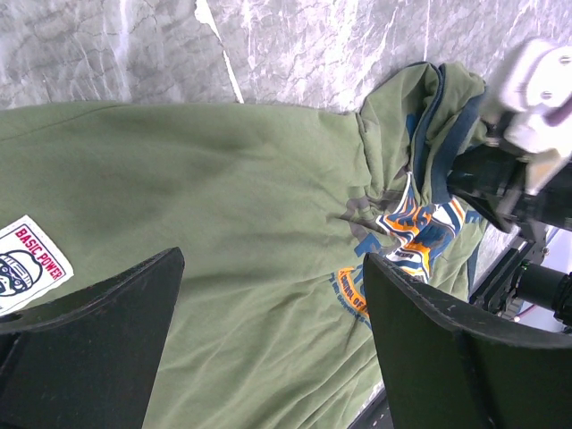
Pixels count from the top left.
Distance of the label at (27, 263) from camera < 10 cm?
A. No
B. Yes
A
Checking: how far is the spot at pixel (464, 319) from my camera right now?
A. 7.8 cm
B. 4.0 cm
A
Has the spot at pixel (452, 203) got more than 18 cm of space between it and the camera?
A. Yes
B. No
A
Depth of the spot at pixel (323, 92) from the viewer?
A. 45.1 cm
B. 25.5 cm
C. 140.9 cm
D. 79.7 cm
B
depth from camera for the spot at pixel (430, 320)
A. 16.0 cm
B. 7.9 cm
B
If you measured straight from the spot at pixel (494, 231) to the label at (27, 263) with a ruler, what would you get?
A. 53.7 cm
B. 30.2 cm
A
